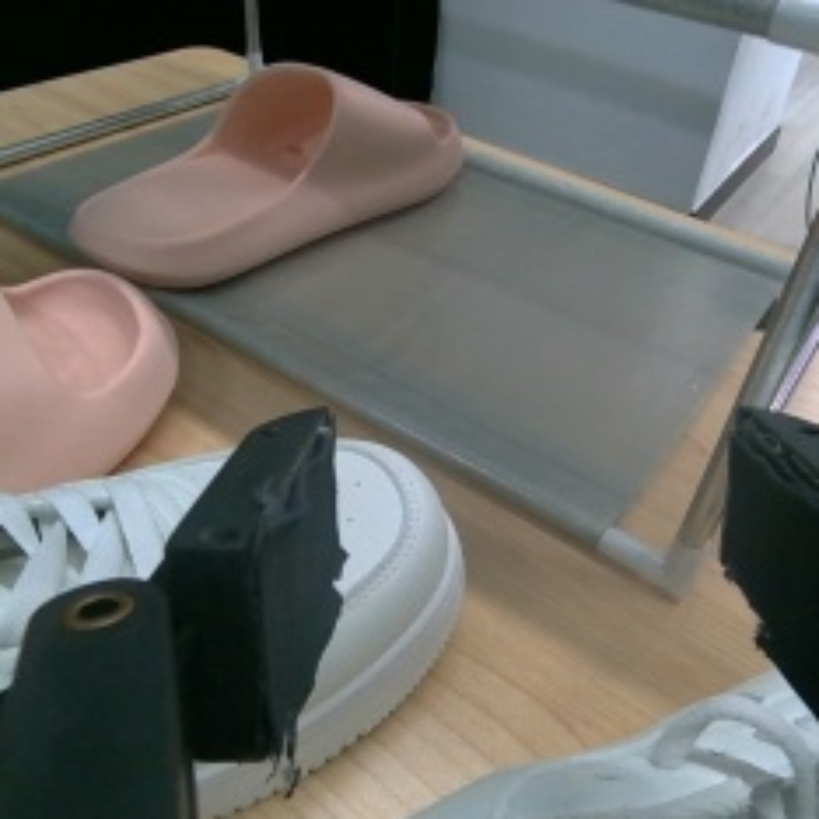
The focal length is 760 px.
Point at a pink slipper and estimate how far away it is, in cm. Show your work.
Location: (323, 152)
Edges: (73, 241), (418, 105)
Size in pixels = sqrt((418 - 73)^2 + (241 - 105)^2) = 371 px
Physical size: about 21.5 cm
Depth = focal length * physical size / size in pixels = 760 * 21.5 / 371 = 44.0 cm
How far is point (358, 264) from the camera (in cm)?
42.4
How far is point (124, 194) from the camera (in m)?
0.394
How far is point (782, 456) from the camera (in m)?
0.089
